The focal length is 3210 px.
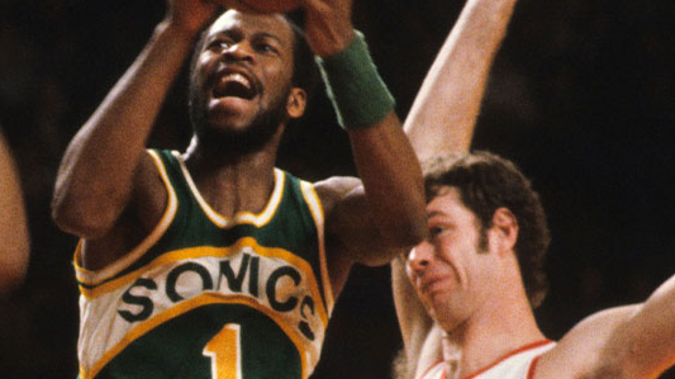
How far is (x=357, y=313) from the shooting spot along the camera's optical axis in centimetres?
1978

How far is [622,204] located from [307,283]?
14.3 metres

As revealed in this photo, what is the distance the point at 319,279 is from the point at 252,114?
0.44 meters

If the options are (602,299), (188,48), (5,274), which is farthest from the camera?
(602,299)

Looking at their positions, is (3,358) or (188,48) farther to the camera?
(3,358)

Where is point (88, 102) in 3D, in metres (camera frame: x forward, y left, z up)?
(19.26, 1.50, 0.53)

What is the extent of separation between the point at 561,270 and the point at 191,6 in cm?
1430

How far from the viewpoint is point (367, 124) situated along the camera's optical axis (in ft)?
23.3

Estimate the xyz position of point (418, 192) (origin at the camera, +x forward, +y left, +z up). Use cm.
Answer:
(735, -19, -1)

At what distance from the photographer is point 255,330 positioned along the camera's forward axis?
7.66 m

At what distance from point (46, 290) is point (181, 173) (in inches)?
399

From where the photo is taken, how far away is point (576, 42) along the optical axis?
23.7 m

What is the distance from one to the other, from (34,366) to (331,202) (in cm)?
977

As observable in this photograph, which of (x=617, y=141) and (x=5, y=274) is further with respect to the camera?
(x=617, y=141)

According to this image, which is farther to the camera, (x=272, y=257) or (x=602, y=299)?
(x=602, y=299)

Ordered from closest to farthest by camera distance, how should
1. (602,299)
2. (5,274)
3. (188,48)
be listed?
(5,274) → (188,48) → (602,299)

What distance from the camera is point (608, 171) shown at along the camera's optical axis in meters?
22.0

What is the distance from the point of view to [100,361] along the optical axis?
761 cm

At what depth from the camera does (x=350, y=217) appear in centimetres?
780

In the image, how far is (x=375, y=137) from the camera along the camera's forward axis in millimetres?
7122

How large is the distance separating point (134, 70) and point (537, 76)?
1605 centimetres

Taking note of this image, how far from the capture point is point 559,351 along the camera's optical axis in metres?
8.20

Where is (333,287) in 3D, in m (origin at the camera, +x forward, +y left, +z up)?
(8.10, 0.01, -0.25)
